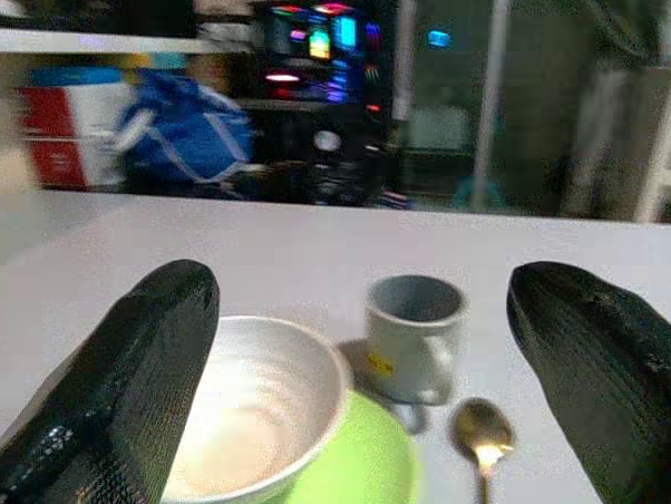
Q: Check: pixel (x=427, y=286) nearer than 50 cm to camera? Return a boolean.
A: true
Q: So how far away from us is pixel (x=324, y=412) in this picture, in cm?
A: 27.3 cm
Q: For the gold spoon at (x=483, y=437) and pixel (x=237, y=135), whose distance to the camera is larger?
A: pixel (x=237, y=135)
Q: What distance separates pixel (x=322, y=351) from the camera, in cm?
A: 30.4 cm
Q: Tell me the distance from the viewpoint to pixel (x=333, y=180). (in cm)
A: 112.8 cm
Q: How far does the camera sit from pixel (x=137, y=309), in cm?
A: 7.3 cm
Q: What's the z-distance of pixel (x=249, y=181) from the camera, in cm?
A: 101.8 cm
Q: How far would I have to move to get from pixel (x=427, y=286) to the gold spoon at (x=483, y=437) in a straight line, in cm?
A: 12.2 cm
